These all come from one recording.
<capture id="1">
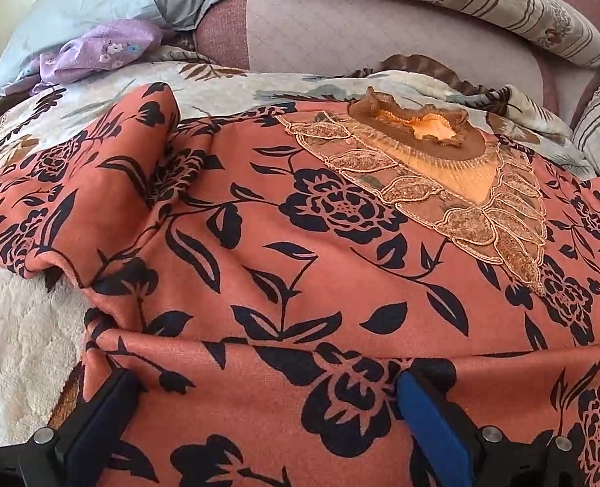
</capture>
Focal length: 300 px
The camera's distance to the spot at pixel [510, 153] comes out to 28 centimeters.
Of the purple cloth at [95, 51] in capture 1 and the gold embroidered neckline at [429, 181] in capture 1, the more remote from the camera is the purple cloth.
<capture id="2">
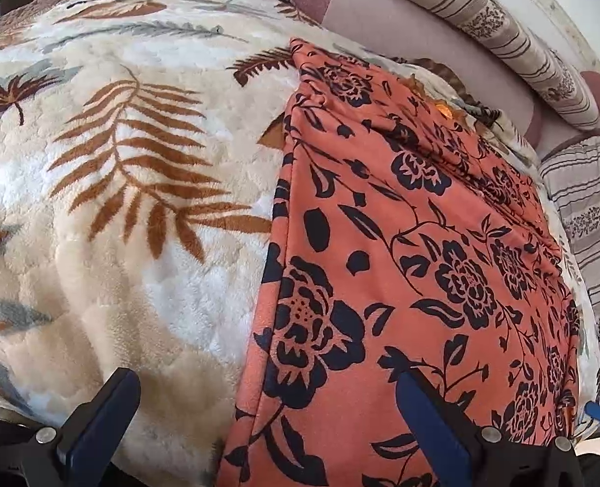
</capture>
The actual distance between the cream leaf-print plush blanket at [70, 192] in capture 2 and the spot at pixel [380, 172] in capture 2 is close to 22 centimeters.
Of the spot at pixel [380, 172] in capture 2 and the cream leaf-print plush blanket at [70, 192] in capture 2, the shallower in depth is the cream leaf-print plush blanket at [70, 192] in capture 2.
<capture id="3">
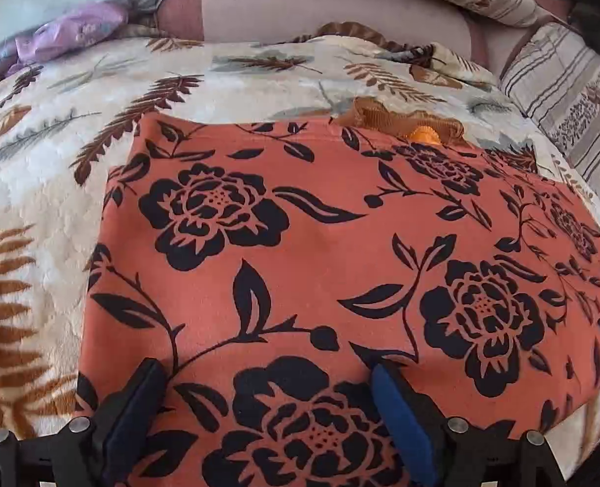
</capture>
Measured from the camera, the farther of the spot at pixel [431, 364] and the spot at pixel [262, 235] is the spot at pixel [262, 235].
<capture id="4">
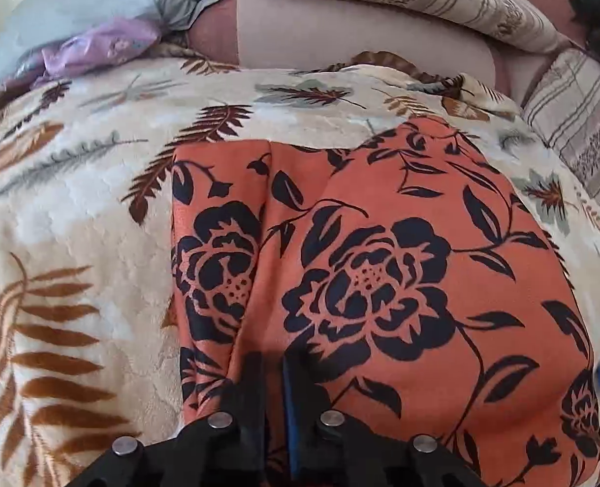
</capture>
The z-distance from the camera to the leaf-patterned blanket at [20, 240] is 17 centimeters.
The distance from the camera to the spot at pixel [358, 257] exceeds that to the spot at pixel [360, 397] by 3 centimeters.
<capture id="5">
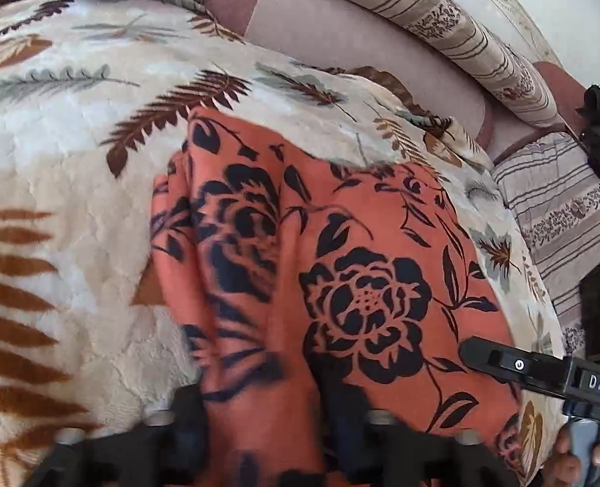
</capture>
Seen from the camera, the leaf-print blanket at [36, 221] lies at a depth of 12 centimeters.
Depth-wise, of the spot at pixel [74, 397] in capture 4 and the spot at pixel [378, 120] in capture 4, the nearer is the spot at pixel [74, 397] in capture 4.
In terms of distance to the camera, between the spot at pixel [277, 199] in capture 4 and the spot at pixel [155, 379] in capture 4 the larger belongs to the spot at pixel [277, 199] in capture 4.
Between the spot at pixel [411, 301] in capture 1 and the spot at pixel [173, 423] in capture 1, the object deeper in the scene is the spot at pixel [411, 301] in capture 1.
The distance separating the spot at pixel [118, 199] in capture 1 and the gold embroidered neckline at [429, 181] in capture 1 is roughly 21 centimeters.
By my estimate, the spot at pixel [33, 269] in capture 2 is 10 centimeters from the camera.
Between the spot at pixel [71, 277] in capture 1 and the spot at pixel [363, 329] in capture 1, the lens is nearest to the spot at pixel [71, 277] in capture 1.
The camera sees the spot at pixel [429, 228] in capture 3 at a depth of 16 centimeters.
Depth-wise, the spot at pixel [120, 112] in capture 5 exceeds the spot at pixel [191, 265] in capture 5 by 8 centimeters.
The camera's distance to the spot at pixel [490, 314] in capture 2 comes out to 20 centimeters.
